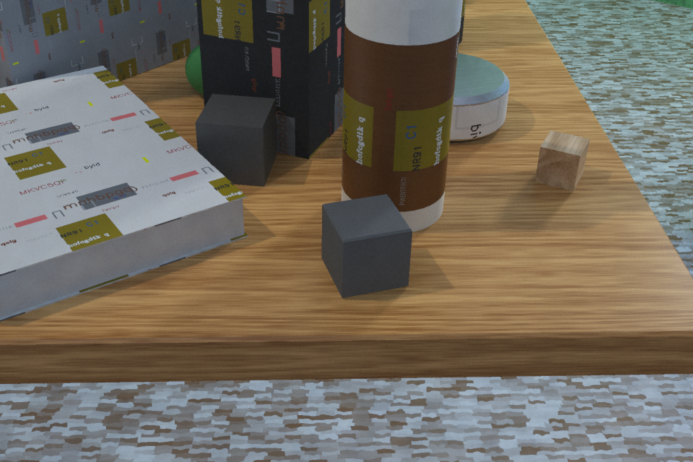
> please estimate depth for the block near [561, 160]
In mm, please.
around 567 millimetres
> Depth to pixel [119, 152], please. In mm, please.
around 547 millimetres
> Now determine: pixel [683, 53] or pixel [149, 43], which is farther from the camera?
pixel [683, 53]
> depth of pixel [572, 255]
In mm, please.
around 515 millimetres
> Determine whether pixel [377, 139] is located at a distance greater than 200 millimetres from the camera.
yes
